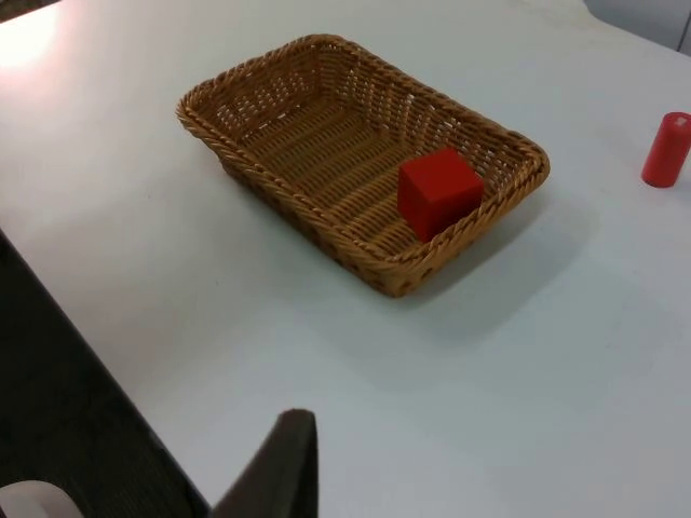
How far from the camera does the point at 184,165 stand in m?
0.624

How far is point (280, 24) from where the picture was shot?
80.7 cm

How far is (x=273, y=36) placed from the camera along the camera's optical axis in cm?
78.6

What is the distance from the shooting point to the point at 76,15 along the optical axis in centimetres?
83.9

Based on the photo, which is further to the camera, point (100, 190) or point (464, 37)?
point (464, 37)

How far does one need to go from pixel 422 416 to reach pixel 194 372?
0.161m

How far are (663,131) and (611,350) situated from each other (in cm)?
20.6

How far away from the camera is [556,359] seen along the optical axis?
46.0 centimetres

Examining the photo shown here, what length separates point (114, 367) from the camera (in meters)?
0.469

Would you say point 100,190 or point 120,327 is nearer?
point 120,327

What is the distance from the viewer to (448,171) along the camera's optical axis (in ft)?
1.636

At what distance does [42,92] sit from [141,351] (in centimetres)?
39.5

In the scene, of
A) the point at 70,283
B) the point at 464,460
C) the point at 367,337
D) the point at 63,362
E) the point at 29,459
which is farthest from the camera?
the point at 63,362

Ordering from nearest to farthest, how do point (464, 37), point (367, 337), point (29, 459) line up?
point (367, 337) → point (464, 37) → point (29, 459)

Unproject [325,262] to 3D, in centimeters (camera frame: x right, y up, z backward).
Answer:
(-1.5, 1.2, -53.1)

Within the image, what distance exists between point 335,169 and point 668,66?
395mm

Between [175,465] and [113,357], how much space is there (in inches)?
4.00

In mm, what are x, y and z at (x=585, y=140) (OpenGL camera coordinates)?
(228, 130, -628)

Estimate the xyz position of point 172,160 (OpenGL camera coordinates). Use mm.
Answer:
(-164, 112, -630)

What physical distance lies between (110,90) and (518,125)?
0.433 meters

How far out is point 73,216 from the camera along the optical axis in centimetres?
58.0

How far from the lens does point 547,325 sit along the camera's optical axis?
48.1cm
